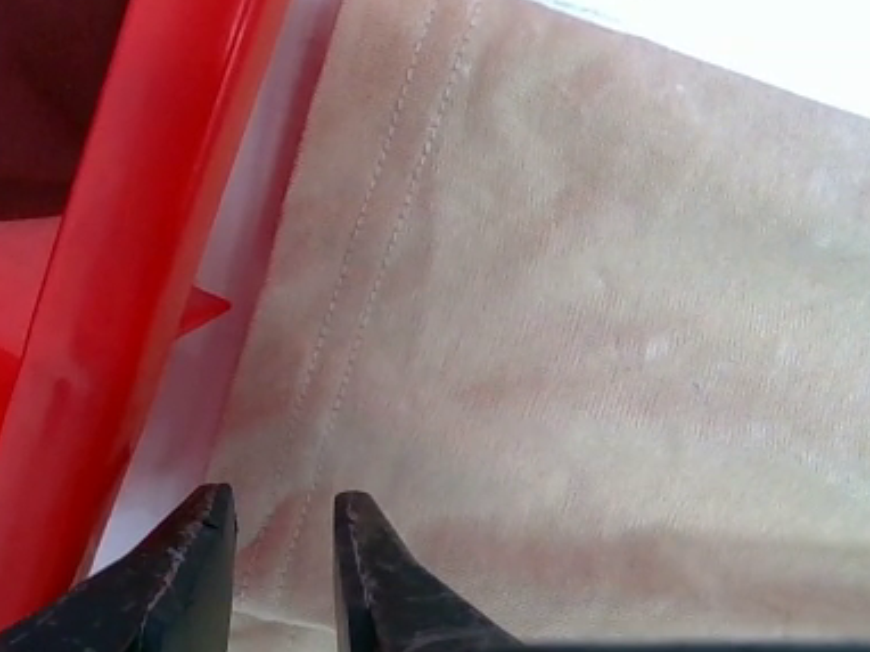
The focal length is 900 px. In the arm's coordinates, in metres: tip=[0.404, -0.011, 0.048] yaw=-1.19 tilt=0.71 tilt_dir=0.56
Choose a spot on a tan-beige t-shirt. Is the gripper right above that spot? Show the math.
Tan-beige t-shirt: at (629, 308)
Spot straight below the gripper: (312, 464)
Gap right in the image ≈ 0.059 m
Gap up in the image ≈ 0.032 m
Image right, in the arm's axes = (cos(yaw), sin(yaw)) = (cos(-1.19), sin(-1.19)) = (0.372, -0.928)
Image up, in the arm's axes = (-sin(yaw), cos(yaw)) = (0.928, 0.372)
Move = gap right × image right + gap up × image up = 0.059 × (0.372, -0.928) + 0.032 × (0.928, 0.372) = (0.052, -0.043) m
New position = tip + move = (0.404, -0.011) + (0.052, -0.043) = (0.456, -0.054) m
Length of the move = √(0.052² + (-0.043)²) = 0.067 m
Lined up (within 0.02 m)? 0.067 ≥ 0.02, so no
